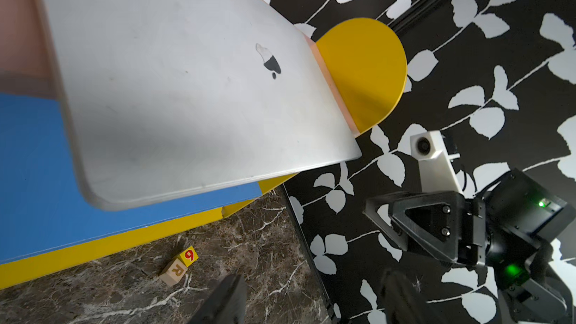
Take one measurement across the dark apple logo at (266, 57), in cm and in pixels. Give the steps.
Physical size ≈ 3.0 cm
Opposite edges: (259, 44), (275, 73)
Size in pixels = sqrt((275 - 259)^2 + (73 - 44)^2) = 33 px
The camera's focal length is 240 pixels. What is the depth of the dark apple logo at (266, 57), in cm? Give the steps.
Depth = focal length * physical size / size in pixels = 240 * 3.0 / 33 = 21.8 cm
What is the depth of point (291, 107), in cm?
22.2
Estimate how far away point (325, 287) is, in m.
0.862
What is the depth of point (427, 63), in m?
0.705
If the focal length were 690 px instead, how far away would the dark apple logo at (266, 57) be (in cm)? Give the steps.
Depth = focal length * physical size / size in pixels = 690 * 3.0 / 33 = 62.7 cm
